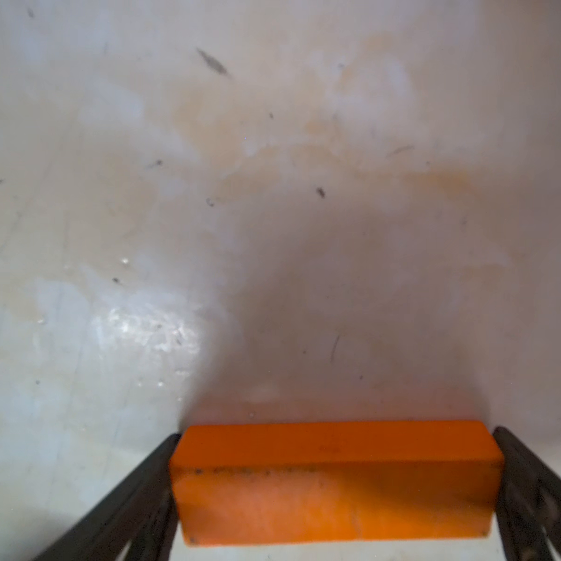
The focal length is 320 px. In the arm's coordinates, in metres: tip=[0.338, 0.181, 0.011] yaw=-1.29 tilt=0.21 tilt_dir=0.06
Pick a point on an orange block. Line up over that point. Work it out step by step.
Orange block: at (332, 481)
Going straight down, the gripper lands at: (325, 457)
Error right in the image ≈ 0.001 m
Error up in the image ≈ 0.005 m (as if seen from straight overhead; perspective puts the point's pixel below the landing spot)
Image right, in the arm's axes = (cos(yaw), sin(yaw)) = (cos(-1.29), sin(-1.29)) = (0.277, -0.961)
Image up, in the arm's axes = (-sin(yaw), cos(yaw)) = (0.961, 0.277)
Move = error right × image right + error up × image up = 0.001 × (0.277, -0.961) + 0.005 × (0.961, 0.277) = (0.005, 0.000) m
New position = tip + move = (0.338, 0.181) + (0.005, 0.000) = (0.343, 0.181) m
Length of the move = √(0.005² + 0.000²) = 0.005 m
Already lined up (within 0.02 m)? 0.005 < 0.02, so yes
